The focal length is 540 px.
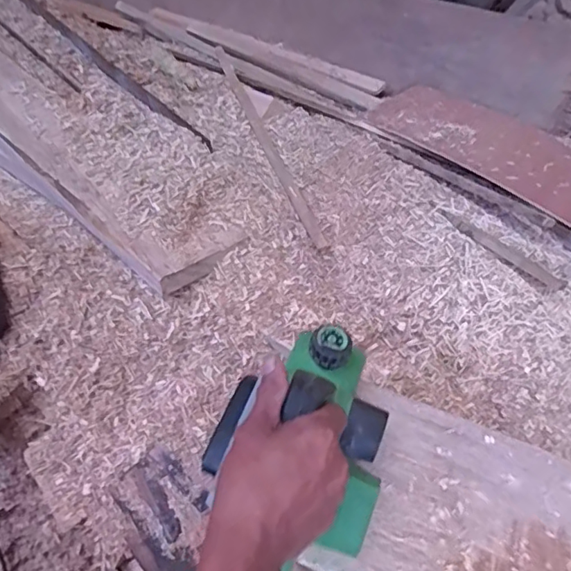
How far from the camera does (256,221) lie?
79.6 centimetres

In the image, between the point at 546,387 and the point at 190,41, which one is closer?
the point at 546,387

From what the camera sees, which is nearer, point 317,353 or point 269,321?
point 317,353

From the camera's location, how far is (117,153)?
0.859m

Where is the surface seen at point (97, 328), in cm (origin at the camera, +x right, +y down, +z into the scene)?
(-25.0, 5.7, 71.5)

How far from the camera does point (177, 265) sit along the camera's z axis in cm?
71.1

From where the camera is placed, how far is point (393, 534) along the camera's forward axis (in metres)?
0.506

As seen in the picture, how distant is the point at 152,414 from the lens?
686 mm

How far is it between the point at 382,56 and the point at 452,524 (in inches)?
34.50

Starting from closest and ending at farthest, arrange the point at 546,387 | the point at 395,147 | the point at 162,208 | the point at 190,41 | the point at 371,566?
the point at 371,566 < the point at 546,387 < the point at 162,208 < the point at 395,147 < the point at 190,41

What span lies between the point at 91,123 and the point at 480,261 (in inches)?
25.98

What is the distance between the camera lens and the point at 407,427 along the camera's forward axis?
0.569 meters

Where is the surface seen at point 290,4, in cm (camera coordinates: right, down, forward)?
(1.1, -65.8, 126.0)

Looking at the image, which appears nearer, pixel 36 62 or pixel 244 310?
pixel 244 310

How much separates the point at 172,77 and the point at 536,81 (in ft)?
2.197

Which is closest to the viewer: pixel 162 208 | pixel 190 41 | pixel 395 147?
pixel 162 208

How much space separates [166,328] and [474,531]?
44.3 cm

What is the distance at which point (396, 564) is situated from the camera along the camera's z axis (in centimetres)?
49.2

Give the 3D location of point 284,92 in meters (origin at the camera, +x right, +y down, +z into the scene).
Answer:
(-0.002, -0.374, 1.043)

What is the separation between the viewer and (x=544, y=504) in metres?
0.526

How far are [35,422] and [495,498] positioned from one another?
0.646 metres

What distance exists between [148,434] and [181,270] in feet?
0.700

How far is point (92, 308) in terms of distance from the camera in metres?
0.726
